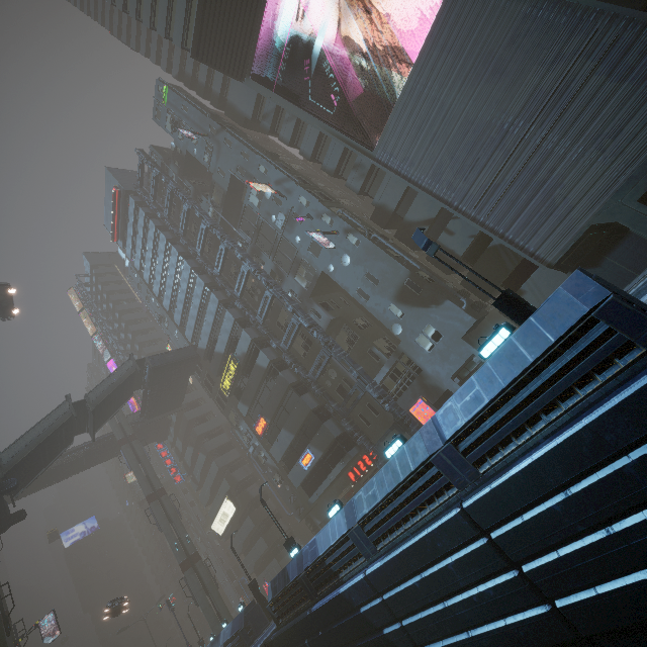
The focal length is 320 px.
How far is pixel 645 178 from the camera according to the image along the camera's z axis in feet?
43.3

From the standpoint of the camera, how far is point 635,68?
12.8 meters

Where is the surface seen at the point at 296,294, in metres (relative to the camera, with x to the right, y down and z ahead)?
(-2.50, -2.69, 30.22)

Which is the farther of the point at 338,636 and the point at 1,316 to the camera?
the point at 1,316

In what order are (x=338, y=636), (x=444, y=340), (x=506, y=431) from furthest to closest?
(x=444, y=340)
(x=338, y=636)
(x=506, y=431)

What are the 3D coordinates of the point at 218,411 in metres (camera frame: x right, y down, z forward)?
(-17.07, 14.43, 52.78)

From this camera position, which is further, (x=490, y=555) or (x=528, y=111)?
(x=528, y=111)

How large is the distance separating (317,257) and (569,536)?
927 inches

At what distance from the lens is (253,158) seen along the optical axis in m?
30.2

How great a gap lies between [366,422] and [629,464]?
868 inches

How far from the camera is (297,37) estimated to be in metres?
41.5

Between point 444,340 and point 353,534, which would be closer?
point 353,534

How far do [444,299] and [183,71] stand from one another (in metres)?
40.8

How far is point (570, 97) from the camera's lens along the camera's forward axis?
46.5 ft

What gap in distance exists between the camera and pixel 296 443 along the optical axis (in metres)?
30.0

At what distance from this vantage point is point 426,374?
23016 millimetres

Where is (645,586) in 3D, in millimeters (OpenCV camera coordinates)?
(6749, 5520, 6781)

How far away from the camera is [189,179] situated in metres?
38.9

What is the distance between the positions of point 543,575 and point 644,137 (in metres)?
16.4

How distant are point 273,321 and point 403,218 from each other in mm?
16344

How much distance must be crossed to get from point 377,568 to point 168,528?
3775 centimetres

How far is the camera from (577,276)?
293 inches

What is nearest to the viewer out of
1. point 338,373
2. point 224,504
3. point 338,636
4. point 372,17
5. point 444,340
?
point 338,636
